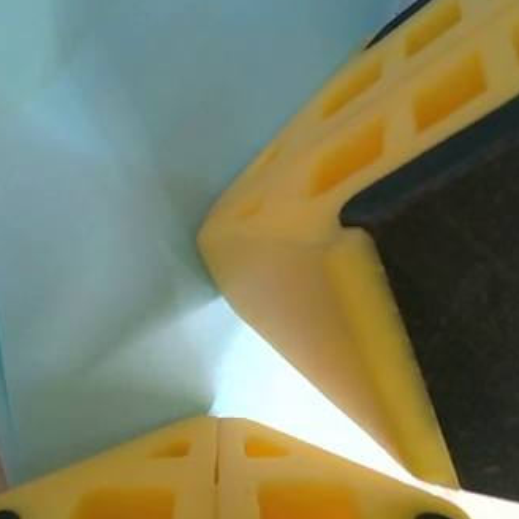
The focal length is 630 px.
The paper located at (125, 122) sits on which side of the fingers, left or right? left
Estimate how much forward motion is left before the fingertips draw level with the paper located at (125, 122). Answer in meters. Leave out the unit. 0.008
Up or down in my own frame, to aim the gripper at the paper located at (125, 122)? up
